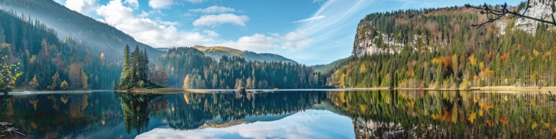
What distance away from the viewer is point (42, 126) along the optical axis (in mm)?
23421

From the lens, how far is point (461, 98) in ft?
178

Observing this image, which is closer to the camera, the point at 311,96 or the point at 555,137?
the point at 555,137

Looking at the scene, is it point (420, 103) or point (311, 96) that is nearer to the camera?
point (420, 103)

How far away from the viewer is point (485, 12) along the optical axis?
493cm

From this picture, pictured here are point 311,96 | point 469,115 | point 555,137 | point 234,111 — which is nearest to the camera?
point 555,137

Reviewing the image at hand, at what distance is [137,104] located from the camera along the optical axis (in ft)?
156

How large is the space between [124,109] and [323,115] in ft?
74.8

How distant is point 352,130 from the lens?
22.2 metres

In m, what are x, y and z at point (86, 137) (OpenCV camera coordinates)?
(-11.60, 4.12, 20.40)

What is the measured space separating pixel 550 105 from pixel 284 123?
99.2ft

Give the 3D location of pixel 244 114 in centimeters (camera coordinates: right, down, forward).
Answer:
(-352, 479, 3547)

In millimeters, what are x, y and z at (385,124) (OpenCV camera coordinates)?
(7633, 3898, 23071)

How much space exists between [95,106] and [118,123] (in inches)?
792

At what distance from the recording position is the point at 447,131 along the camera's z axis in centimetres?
1971

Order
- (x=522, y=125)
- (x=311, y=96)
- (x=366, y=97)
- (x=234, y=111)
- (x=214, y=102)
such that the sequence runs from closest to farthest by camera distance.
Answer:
(x=522, y=125) → (x=234, y=111) → (x=214, y=102) → (x=366, y=97) → (x=311, y=96)

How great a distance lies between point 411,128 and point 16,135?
76.3 feet

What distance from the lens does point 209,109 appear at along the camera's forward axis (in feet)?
135

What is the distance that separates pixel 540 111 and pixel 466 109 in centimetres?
587

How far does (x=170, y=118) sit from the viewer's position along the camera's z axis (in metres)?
31.0

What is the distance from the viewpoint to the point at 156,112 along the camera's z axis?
116 feet

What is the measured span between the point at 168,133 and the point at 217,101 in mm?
35587

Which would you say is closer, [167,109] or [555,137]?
[555,137]
